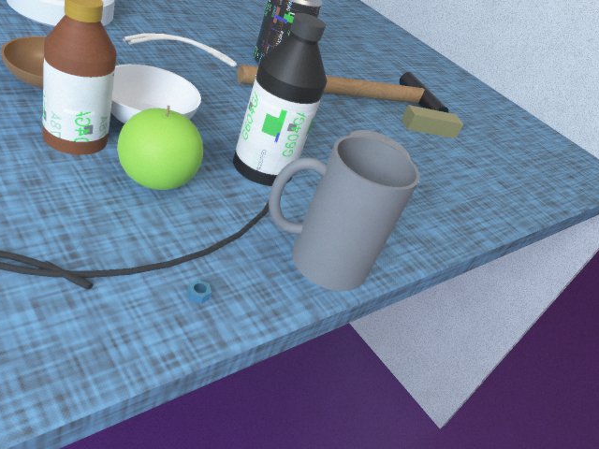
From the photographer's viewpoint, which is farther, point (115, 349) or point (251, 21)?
point (251, 21)

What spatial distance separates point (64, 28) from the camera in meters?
0.448

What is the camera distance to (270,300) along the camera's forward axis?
44.2cm

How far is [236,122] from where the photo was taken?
25.51 inches

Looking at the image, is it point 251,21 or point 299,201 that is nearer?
point 299,201

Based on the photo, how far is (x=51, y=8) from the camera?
0.673 m

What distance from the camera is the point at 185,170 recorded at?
1.570 feet

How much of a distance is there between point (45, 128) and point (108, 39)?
0.343ft

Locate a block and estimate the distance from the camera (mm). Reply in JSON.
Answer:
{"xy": [431, 122], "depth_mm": 781}

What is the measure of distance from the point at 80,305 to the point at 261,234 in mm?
177

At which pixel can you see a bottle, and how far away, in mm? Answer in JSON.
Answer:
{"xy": [282, 103], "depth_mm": 507}

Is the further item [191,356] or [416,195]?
[416,195]

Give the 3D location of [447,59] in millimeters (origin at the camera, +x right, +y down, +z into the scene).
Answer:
(302, -336, 1105)

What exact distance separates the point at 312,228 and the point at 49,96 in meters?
0.260

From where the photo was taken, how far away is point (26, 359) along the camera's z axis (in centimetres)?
33.9

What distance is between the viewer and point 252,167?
555mm

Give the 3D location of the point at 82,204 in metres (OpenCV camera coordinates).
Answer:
(-0.185, -0.017, 0.461)

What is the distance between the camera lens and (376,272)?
1.679ft

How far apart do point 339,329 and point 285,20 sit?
932mm
